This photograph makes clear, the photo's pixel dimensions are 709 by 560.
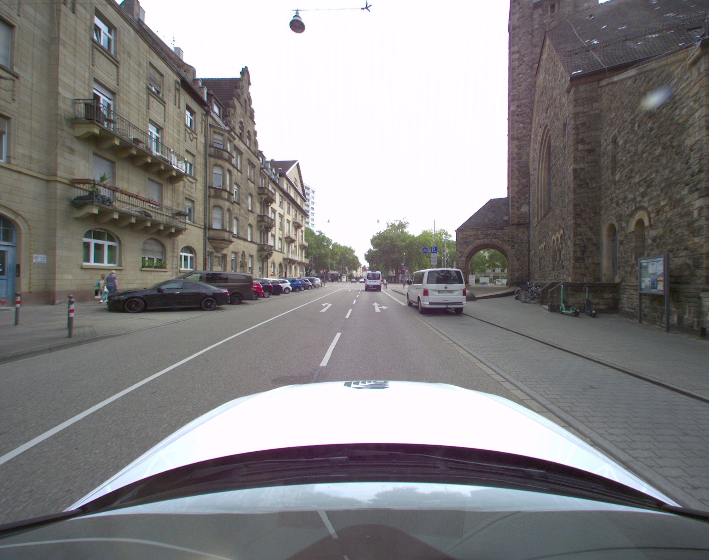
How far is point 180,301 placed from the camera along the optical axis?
12638mm

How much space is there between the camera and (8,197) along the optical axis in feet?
35.8

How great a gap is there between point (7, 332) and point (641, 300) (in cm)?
1789

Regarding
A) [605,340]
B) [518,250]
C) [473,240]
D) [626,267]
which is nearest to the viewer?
[605,340]

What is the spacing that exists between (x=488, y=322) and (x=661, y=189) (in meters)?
6.14

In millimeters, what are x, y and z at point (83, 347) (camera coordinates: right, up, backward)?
(-6360, -1564, -6646)

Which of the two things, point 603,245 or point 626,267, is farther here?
point 603,245

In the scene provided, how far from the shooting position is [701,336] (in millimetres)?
6103

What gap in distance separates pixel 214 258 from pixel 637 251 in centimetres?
2780

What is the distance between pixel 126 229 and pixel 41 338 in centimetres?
1097

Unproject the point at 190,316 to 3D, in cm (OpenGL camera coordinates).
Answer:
(-684, -151, -1167)

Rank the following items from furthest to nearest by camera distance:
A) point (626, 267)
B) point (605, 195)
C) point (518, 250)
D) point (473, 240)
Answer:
point (473, 240)
point (518, 250)
point (605, 195)
point (626, 267)

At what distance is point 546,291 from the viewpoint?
1301 cm

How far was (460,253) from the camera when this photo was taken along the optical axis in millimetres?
29907

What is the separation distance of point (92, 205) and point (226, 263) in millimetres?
14668

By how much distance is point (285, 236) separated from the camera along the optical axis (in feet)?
153

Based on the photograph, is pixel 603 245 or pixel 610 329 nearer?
pixel 610 329

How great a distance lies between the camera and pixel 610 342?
5.85m

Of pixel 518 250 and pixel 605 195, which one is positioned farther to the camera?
pixel 518 250

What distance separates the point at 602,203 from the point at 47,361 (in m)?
19.0

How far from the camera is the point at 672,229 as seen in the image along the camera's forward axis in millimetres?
7229

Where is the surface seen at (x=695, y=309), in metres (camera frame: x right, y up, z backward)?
(8.07, -0.68, -6.24)

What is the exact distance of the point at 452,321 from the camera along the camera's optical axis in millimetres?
9570
